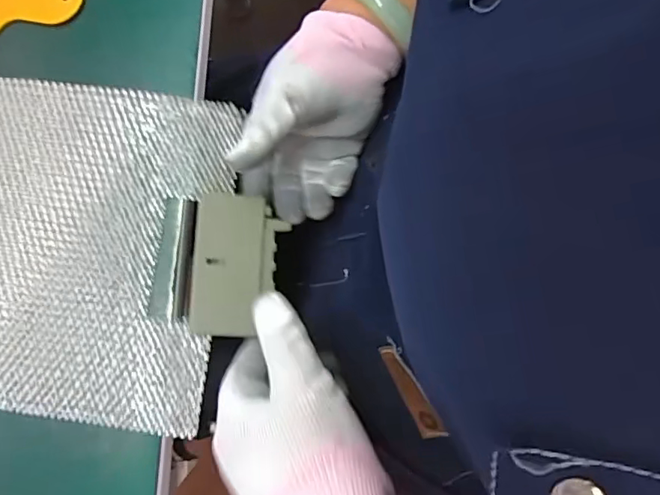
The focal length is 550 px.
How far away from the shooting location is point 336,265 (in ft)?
1.215

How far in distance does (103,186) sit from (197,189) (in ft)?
0.193

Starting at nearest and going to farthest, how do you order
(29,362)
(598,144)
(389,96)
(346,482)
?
(598,144), (346,482), (29,362), (389,96)

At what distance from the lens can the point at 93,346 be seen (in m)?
0.316

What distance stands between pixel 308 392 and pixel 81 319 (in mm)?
158

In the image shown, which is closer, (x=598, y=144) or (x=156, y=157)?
(x=598, y=144)

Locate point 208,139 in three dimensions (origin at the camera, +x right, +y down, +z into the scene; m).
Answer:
(-0.078, -0.069, 0.342)

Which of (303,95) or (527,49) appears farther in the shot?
(303,95)

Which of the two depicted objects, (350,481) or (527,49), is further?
(350,481)

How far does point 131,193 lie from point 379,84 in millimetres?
171

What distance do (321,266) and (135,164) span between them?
0.480 ft

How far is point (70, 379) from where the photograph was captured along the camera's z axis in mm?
311

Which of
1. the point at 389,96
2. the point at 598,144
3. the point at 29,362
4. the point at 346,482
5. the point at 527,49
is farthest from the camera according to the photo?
the point at 389,96

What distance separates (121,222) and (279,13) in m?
0.878

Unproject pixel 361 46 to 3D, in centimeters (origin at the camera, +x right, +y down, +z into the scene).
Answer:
(1.9, -12.1, 32.4)

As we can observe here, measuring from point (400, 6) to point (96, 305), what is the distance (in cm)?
25.6

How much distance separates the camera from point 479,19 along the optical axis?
0.187 metres

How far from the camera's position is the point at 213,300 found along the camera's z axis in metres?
0.325

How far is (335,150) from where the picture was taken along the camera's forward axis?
0.373m

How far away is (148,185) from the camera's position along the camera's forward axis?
33.4 cm

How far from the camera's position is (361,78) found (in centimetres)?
33.4

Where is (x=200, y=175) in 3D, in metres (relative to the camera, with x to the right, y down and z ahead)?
(-0.082, -0.046, 0.338)

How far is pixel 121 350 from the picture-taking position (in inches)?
12.49
